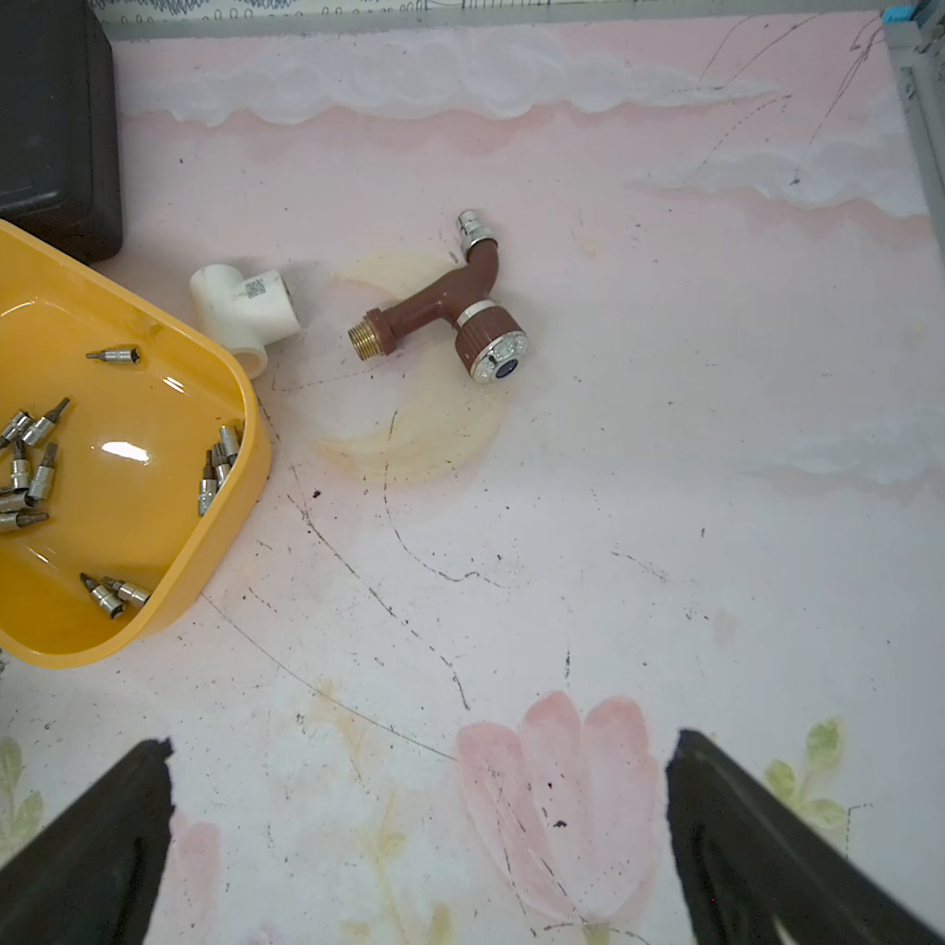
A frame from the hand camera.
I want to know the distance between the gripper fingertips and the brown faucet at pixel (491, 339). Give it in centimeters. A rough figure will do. 23 cm
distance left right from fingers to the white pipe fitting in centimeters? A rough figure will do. 10 cm to the left
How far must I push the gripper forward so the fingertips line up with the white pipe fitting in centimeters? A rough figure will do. 25 cm
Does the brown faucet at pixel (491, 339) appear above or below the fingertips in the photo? above
